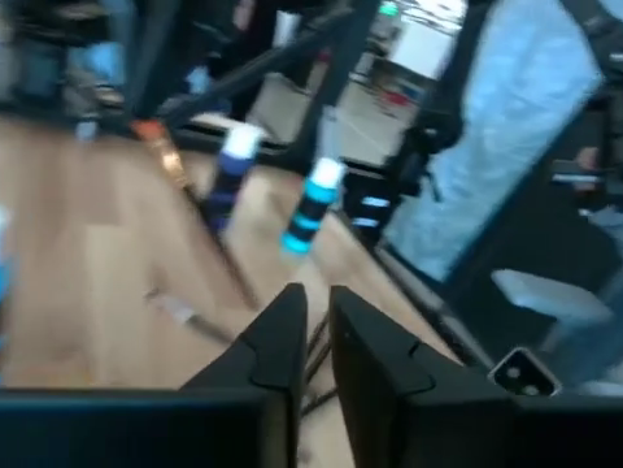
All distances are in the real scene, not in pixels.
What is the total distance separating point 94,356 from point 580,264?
1887mm

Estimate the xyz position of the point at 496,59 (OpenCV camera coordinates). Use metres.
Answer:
(0.869, -0.825, 2.051)

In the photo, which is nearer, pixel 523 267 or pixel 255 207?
pixel 255 207

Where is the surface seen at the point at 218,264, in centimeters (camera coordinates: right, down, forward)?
(-8.5, 2.8, 37.8)

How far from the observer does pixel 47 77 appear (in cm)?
44.3

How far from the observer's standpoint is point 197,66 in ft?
0.793

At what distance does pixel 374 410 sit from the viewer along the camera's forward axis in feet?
0.229

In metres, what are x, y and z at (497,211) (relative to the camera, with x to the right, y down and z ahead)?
(0.869, -0.106, 2.041)

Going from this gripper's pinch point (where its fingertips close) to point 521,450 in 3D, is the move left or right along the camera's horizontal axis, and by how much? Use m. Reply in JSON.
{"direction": "right", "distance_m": 0.017}

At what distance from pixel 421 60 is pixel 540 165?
2824mm

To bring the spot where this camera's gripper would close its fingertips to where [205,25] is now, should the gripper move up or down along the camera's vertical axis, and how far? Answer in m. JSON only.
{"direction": "up", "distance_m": 0.138}

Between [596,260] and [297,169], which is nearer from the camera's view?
[297,169]

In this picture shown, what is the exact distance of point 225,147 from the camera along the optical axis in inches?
15.66

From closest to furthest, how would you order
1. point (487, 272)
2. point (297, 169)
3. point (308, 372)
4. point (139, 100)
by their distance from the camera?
point (139, 100)
point (308, 372)
point (297, 169)
point (487, 272)

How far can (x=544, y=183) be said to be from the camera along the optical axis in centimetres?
187.2

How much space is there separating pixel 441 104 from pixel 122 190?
0.523m

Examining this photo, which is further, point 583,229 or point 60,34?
point 583,229

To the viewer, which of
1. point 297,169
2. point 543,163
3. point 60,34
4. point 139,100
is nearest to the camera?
point 139,100

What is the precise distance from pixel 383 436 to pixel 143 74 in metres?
0.215

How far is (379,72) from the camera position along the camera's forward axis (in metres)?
4.615

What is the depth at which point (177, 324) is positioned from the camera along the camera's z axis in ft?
0.965

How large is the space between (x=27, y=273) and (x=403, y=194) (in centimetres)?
64.4

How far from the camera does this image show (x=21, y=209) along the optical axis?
32.3cm

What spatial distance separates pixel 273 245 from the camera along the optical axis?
446 mm

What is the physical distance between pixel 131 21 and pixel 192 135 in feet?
1.133

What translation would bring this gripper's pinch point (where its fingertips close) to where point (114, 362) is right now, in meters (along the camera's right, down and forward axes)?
(-0.122, 0.058, 0.136)

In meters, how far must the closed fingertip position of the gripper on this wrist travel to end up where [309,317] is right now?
0.262
